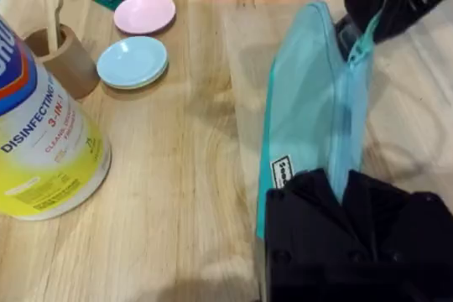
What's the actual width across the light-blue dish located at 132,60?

Side to side, the width of the light-blue dish located at 132,60 is about 8.1 centimetres.

